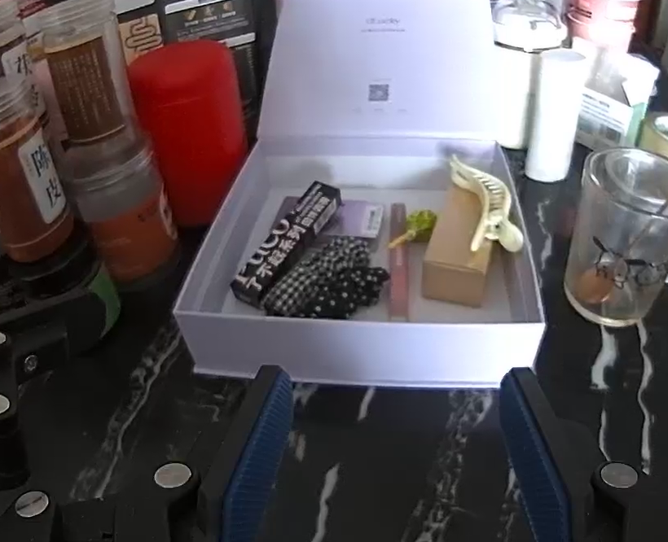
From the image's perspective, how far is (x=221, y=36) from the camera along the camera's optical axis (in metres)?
0.454

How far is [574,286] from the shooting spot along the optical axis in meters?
0.332

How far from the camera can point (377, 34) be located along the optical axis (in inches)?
18.10

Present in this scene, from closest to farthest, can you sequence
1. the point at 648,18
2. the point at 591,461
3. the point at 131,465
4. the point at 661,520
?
the point at 661,520, the point at 591,461, the point at 131,465, the point at 648,18

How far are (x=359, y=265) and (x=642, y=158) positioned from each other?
223 millimetres

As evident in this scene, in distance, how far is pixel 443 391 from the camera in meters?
0.307

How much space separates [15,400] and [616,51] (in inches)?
23.43

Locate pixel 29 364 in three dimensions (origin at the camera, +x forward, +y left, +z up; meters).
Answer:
(0.110, 0.078, -0.025)

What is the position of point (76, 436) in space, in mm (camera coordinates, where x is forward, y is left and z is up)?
(297, 177, -113)

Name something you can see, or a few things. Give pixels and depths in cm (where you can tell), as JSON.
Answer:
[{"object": "long black carton", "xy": [284, 242], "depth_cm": 37.8}, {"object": "white gift box", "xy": [366, 347], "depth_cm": 29.2}, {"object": "glass mug", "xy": [635, 242]}, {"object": "red canister", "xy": [187, 128], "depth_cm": 38.7}, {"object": "gold box", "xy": [460, 259], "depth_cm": 33.6}]

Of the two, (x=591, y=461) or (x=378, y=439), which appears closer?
(x=591, y=461)

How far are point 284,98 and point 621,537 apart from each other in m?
0.457

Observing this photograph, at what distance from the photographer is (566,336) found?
0.326 m

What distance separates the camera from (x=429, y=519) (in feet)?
0.803

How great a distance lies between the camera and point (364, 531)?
0.800 feet

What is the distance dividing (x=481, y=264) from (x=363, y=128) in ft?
0.596

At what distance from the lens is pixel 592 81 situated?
1.612 feet
